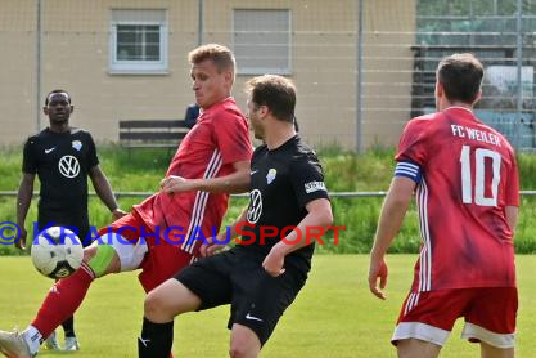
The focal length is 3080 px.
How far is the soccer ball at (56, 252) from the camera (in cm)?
1543.7
